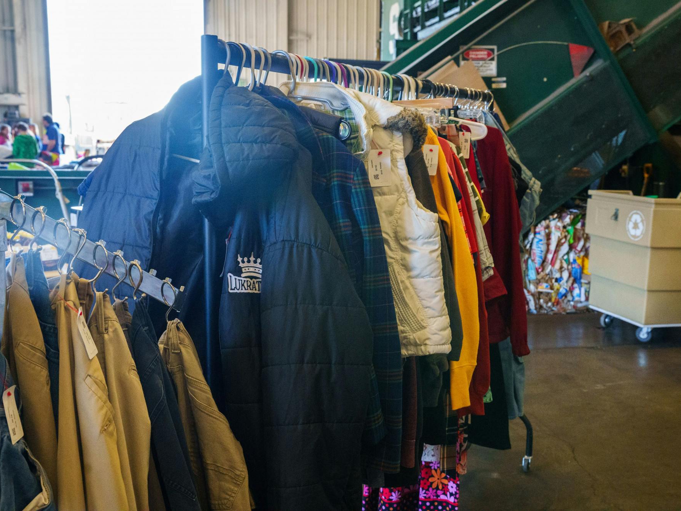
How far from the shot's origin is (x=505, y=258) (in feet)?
6.55

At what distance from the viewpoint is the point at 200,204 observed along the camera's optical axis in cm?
112

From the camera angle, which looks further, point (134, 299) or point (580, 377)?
point (580, 377)

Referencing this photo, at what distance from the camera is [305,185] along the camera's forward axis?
3.69ft

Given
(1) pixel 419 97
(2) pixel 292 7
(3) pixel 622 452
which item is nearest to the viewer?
(1) pixel 419 97

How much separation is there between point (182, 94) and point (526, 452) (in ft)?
7.02

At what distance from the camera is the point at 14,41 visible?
8174 mm

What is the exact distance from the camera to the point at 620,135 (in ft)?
13.8

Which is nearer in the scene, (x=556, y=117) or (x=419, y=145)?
(x=419, y=145)

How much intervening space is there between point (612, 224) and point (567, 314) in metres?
1.05

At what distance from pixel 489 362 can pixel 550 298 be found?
3.61m

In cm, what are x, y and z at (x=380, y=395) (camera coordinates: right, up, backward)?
(9, -31, -128)

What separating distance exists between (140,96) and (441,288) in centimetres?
831

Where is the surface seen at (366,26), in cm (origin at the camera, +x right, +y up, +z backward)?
(42, 365, -914)

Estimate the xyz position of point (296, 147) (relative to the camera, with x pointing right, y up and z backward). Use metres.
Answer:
(-0.08, 0.20, -1.06)

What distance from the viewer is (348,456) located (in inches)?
43.4

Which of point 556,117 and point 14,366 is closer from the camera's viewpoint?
point 14,366

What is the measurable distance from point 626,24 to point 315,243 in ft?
13.2

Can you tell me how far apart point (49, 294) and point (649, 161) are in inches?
220

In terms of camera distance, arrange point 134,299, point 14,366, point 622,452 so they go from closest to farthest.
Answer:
1. point 14,366
2. point 134,299
3. point 622,452

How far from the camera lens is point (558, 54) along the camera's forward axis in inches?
160

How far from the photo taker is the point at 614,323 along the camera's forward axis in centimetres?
468

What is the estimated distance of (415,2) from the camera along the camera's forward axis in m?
5.86
